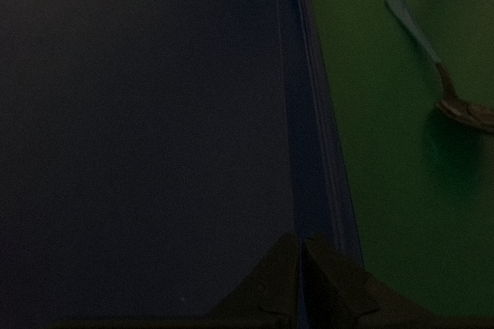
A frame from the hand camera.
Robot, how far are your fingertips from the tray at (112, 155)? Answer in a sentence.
The tray at (112, 155) is 11.7 centimetres away.

